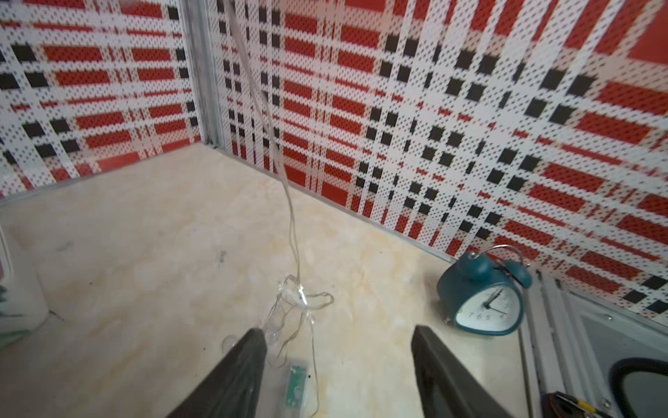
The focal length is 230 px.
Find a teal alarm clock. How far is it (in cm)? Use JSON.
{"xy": [476, 288], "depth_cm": 27.1}
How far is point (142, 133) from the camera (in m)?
0.505
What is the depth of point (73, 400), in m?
0.199
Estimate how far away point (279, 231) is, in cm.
38.8
